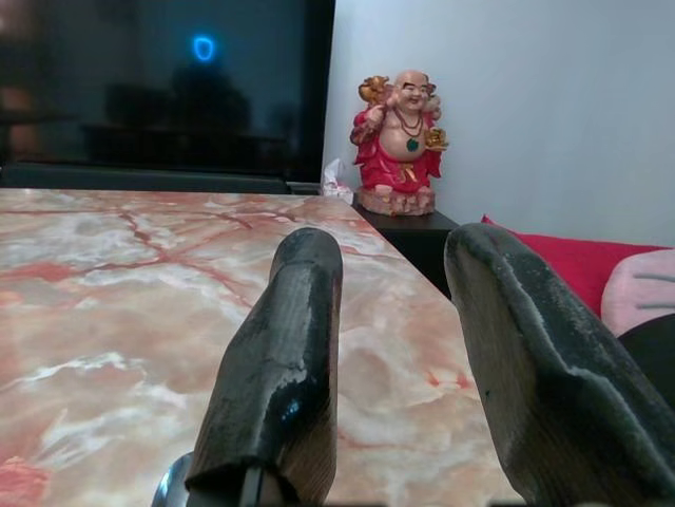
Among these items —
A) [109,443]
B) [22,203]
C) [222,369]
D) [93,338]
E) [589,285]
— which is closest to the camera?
[222,369]

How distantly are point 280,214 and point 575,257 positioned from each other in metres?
0.630

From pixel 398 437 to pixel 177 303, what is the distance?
24.3cm

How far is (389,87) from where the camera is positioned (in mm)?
1392

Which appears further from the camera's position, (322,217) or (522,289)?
(322,217)

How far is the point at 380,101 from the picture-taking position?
138.0 centimetres

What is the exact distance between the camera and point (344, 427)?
272 mm

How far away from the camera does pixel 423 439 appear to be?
10.57 inches

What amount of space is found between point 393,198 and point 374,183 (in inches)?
3.37

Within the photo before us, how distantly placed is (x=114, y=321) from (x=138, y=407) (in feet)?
0.389

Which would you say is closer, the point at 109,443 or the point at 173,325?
the point at 109,443

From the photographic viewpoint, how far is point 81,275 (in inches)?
17.37

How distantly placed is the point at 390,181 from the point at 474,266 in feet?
4.508

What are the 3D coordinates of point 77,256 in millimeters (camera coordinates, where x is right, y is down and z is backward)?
(-299, 9, -485)

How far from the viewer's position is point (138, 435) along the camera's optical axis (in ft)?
0.823

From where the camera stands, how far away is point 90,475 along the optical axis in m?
0.224

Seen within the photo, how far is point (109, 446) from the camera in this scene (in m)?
0.242

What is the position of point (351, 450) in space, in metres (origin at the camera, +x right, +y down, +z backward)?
(0.010, 0.123, -0.255)

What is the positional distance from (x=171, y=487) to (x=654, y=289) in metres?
0.813

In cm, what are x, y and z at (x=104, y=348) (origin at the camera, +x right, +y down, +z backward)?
(-18.0, 7.8, -32.8)

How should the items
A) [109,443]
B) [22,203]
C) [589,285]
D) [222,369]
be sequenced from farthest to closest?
[589,285], [22,203], [109,443], [222,369]

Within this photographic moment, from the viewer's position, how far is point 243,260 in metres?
0.512

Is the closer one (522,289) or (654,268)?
(522,289)
